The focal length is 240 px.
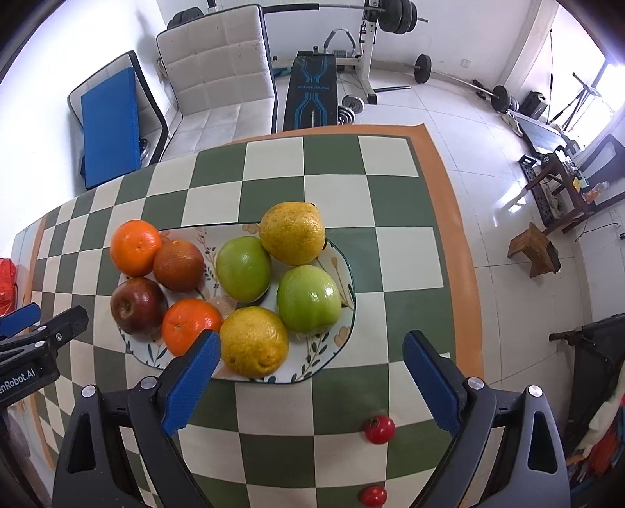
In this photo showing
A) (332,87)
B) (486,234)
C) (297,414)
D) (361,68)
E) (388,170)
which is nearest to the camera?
(297,414)

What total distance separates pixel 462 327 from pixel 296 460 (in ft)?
0.76

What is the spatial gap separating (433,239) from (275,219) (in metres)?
0.18

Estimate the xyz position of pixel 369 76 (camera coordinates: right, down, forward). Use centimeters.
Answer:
(47.0, -149.8, 143.8)

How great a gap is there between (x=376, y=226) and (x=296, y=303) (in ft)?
0.44

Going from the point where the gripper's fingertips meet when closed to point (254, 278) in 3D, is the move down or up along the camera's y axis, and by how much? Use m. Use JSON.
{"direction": "up", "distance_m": 0.026}

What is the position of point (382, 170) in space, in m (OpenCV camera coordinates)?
(0.093, -0.122, 0.285)

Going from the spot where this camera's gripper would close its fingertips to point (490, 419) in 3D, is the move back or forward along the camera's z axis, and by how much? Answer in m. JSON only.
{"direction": "back", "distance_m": 0.083}

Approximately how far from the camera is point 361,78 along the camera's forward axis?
1.35 meters

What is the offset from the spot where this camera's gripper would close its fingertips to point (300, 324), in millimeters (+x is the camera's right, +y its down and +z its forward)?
(-9, 11, 58)

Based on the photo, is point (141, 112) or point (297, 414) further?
point (141, 112)

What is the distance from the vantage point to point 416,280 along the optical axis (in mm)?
244

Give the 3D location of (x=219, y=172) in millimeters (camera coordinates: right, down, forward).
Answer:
(-123, -124, 291)

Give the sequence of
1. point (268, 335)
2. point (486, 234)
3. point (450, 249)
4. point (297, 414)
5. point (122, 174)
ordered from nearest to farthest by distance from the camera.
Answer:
1. point (268, 335)
2. point (297, 414)
3. point (450, 249)
4. point (122, 174)
5. point (486, 234)

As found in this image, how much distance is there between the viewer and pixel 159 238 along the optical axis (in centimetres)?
21.0

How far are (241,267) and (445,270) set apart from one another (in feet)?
0.71

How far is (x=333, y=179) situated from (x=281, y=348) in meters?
0.21

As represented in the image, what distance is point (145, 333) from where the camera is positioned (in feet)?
0.64

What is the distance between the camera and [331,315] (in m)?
0.19

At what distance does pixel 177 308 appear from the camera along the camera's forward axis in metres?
0.19

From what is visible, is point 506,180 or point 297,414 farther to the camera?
point 506,180

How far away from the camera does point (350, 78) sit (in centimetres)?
143.1

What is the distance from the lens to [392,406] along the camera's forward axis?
0.678 feet

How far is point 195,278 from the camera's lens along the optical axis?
0.21 metres

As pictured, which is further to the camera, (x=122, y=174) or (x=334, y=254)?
(x=122, y=174)

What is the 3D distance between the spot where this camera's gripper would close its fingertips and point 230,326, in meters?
0.08

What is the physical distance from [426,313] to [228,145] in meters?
0.34
